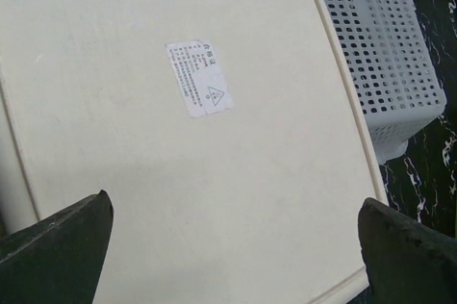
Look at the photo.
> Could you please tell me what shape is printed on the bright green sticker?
The sticker is white, with a triangle
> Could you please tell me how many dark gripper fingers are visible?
Two gripper fingers
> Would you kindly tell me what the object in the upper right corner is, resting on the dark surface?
It is a white plastic basket with rows of small holes.
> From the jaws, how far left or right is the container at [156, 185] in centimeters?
4.2 left
